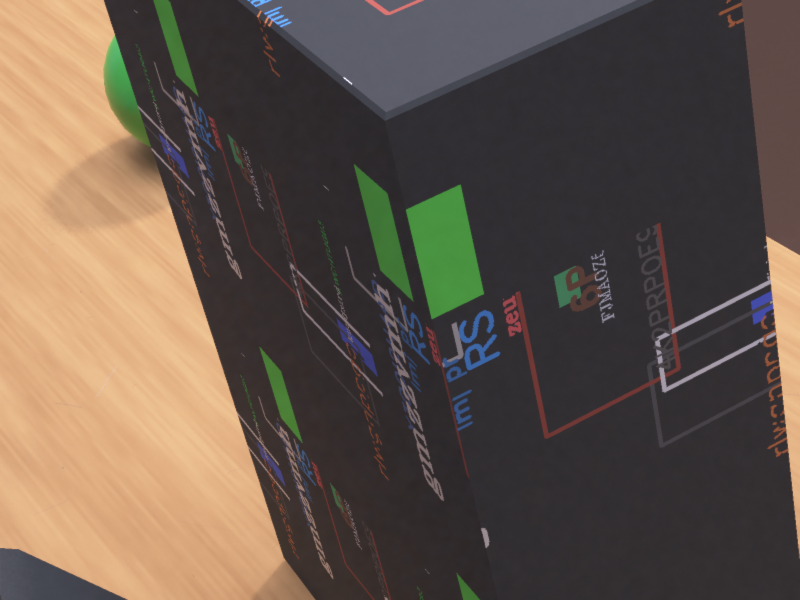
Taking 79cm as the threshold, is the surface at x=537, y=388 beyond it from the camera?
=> nope
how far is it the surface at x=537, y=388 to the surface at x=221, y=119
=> about 9.1cm
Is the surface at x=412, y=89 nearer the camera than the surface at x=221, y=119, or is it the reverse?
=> the surface at x=412, y=89
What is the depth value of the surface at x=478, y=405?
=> about 31.4cm
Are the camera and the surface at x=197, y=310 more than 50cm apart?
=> yep
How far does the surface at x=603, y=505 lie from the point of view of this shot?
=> about 33.9cm
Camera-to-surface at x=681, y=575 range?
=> about 35.8cm
